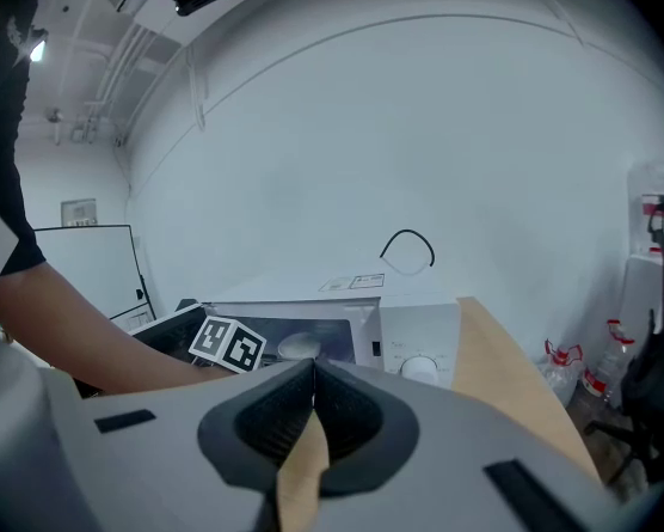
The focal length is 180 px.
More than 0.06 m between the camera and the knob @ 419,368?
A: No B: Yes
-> B
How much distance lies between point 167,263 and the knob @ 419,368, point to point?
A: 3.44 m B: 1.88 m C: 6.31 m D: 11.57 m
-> B
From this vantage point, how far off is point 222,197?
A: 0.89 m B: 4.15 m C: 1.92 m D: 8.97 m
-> A
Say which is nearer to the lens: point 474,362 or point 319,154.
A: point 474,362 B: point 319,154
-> A
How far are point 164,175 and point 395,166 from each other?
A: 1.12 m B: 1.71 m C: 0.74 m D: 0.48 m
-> B
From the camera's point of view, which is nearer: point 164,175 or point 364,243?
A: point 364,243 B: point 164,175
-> A
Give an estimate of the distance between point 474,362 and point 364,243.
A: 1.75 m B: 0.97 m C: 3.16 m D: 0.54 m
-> D
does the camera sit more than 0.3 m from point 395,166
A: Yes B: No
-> A
